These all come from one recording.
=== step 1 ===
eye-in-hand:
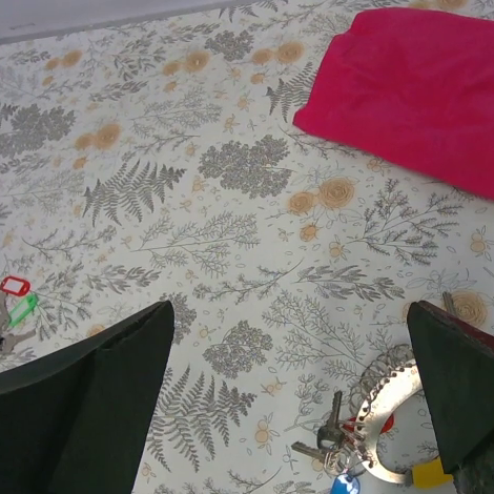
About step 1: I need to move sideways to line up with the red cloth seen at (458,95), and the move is 17.7 cm to the right.
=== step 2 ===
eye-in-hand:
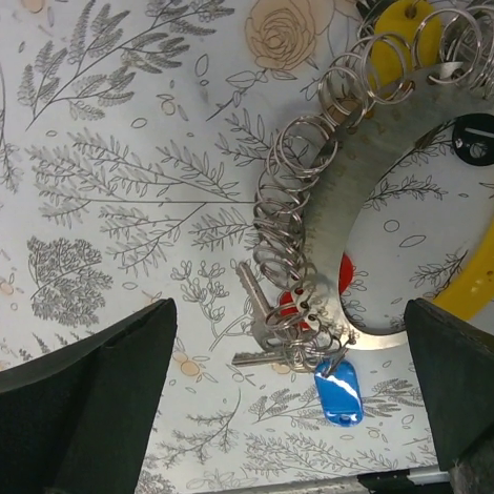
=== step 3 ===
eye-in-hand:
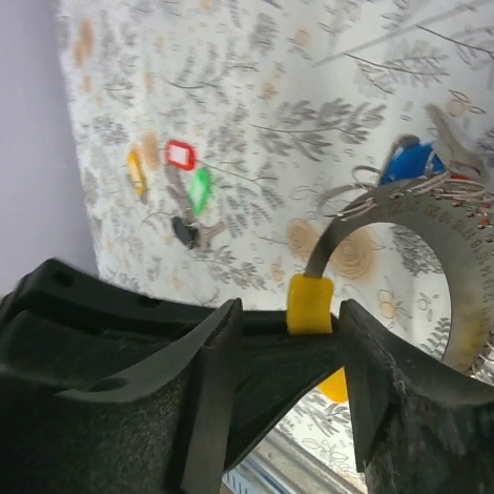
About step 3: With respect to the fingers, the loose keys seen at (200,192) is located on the left.
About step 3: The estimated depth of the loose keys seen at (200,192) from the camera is 35.9 cm.
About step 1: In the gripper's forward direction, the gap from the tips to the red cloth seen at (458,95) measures 33.6 cm.
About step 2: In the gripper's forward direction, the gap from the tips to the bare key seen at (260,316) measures 3.1 cm.
